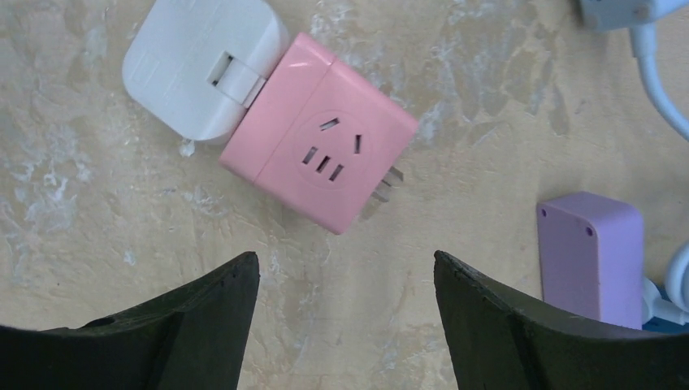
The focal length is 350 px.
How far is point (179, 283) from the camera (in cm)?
20.3
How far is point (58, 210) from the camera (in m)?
0.179
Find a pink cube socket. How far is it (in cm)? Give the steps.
Pixel: (322, 137)
Edges: (258, 96), (382, 179)
Apparent span = sqrt((382 - 258)**2 + (179 - 96)**2) = 149 px
True span ~ 5.8 cm
Distance = focal length * true span / apparent span = 350 * 5.8 / 149 = 13.6 cm
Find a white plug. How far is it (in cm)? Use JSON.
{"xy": [201, 61], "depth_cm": 14.4}
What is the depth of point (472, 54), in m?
0.198
